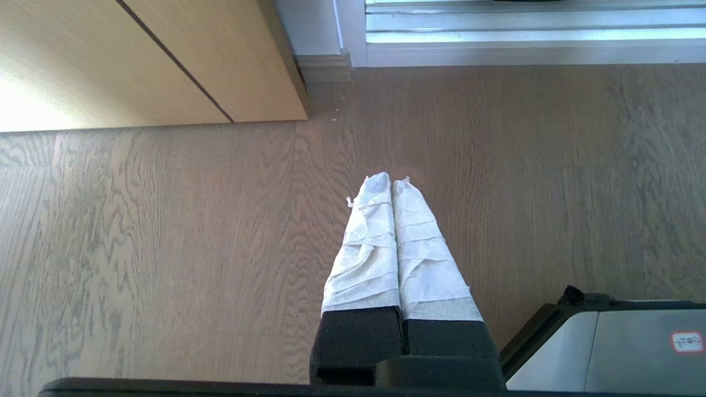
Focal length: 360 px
The spot at <560, 289> — depth in inches? Number only.
26
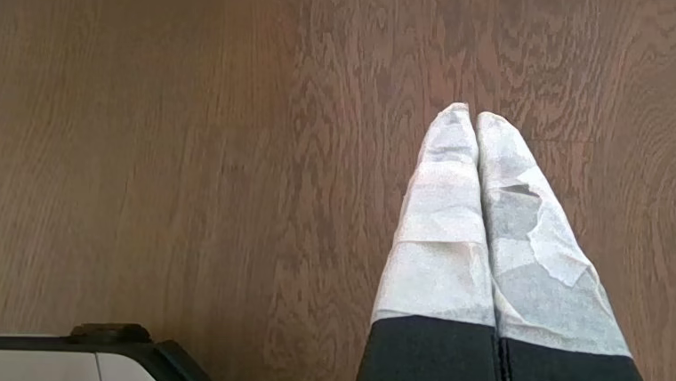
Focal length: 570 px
The spot at <175, 191> — depth in inches? Number only.
29
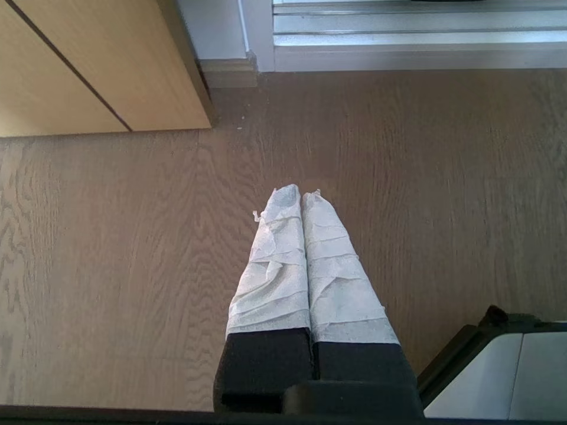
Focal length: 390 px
The spot at <331, 125> — depth in inches? Number only.
29
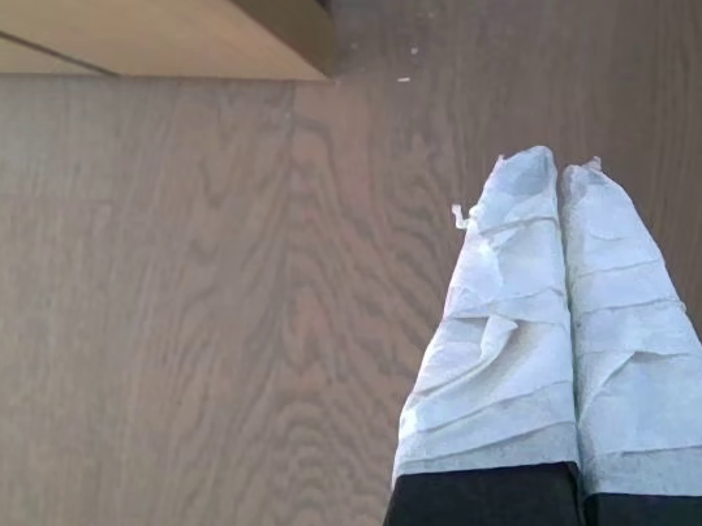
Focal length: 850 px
The spot at <697, 172> — depth in inches? Number only.
23
